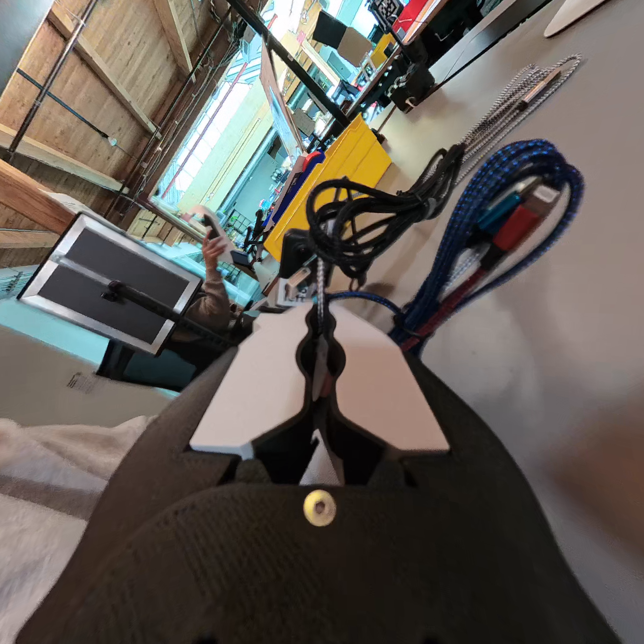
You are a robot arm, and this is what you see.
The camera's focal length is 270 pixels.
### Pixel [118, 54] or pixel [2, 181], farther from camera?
pixel [118, 54]

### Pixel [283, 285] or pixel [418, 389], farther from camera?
pixel [283, 285]

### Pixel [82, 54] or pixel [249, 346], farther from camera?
pixel [82, 54]

